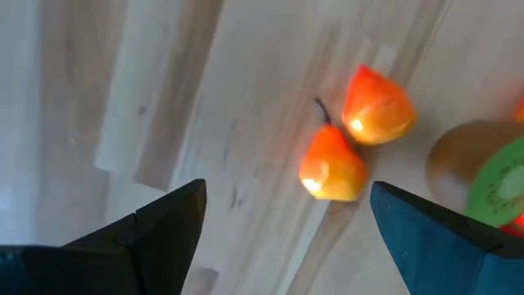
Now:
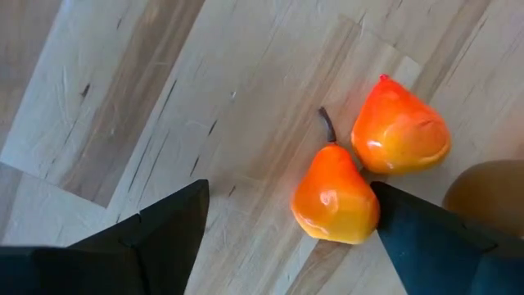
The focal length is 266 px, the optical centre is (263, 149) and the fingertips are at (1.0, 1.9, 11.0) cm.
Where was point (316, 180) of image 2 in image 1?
[315, 155]
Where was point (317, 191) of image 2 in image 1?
[316, 163]
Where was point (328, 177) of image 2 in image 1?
[324, 151]
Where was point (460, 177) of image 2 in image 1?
[442, 137]
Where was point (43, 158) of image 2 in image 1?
[122, 161]
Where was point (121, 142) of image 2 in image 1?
[171, 143]
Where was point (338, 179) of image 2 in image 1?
[330, 152]
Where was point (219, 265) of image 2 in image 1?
[252, 233]
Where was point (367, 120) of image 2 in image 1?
[351, 103]
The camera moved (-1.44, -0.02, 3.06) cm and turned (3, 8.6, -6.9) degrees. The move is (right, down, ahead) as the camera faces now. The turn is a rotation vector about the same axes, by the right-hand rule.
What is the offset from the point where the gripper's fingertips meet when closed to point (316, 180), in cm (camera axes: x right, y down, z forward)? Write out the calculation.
Match in image 1: (315, 155)
Lens distortion: small
With the camera's turn undone = (315, 155) rotated by (-3, -8.6, 6.9) degrees = (273, 172)
Parallax in x = 273 - 316 = -43 px
Pixels from centre = 273 - 263 = 10 px
Depth = (focal length * move right - pixels from centre * move ahead) / parallax = (266 * (-1.44) - 10 * 3.06) / (-43) = (-383.04 - 30.6) / (-43) = -413.64 / (-43) = 9.6 cm
Right of the camera = (x - centre x) * depth / focal length = (316 - 263) * 9.6 / 266 = 1.9 cm
Down from the camera = (y - centre y) * depth / focal length = (180 - 149) * 9.6 / 266 = 1.1 cm
From the fingertips = (right, down, depth) - fingertips = (1.9, 1.1, 9.6) - (1.0, 1.9, 11.0) = (0.9, -0.8, -1.4) cm
Between the fingers? maybe
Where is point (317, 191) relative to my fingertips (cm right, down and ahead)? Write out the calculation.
Match in image 1: (316, 163)
Lens distortion: small
With the camera's turn undone = (316, 163) rotated by (-3, -8.6, 6.9) degrees = (273, 180)
Parallax in x = 273 - 317 = -44 px
Pixels from centre = 273 - 263 = 10 px
Depth = (focal length * move right - pixels from centre * move ahead) / parallax = (266 * (-1.44) - 10 * 3.06) / (-44) = (-383.04 - 30.6) / (-44) = -413.64 / (-44) = 9.4 cm
Right of the camera = (x - centre x) * depth / focal length = (317 - 263) * 9.4 / 266 = 1.9 cm
Down from the camera = (y - centre y) * depth / focal length = (191 - 149) * 9.4 / 266 = 1.5 cm
From the fingertips = (right, down, depth) - fingertips = (1.9, 1.5, 9.4) - (1.0, 1.9, 11.0) = (0.9, -0.4, -1.6) cm
Between the fingers? yes
